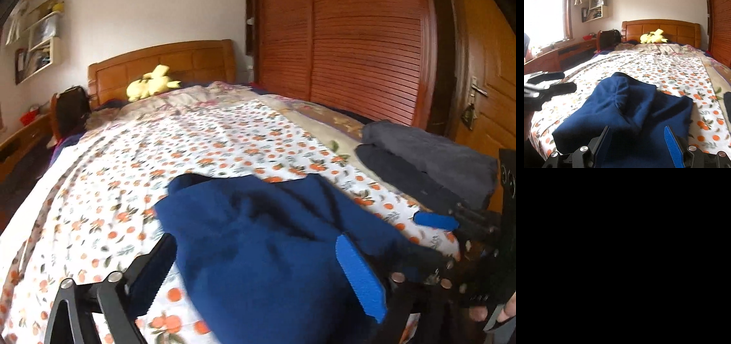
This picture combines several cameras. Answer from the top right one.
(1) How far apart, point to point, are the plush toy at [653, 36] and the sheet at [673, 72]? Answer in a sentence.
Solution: I'd say 1277 millimetres.
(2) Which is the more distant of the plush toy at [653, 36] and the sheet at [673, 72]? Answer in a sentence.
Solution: I think the plush toy.
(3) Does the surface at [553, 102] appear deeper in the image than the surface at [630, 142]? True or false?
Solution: True.
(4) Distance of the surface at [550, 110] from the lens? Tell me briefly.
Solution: Estimated at 364 millimetres.
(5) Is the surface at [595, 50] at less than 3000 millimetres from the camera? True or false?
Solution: True.
